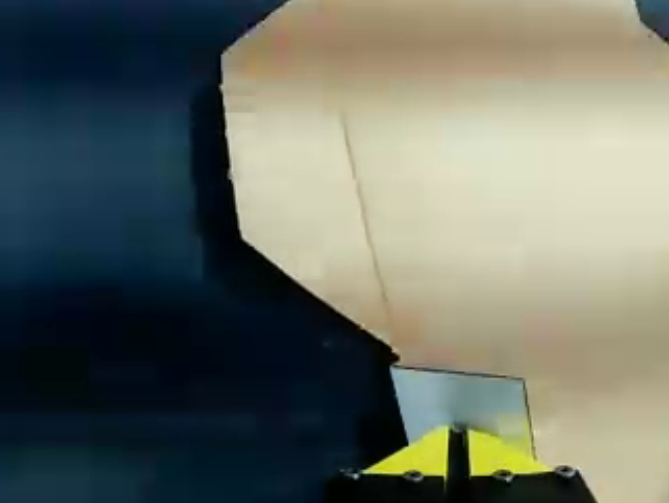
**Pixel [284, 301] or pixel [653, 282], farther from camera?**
Pixel [653, 282]

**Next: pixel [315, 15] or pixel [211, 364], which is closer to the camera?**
Pixel [211, 364]

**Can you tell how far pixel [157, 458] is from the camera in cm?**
11.1 centimeters

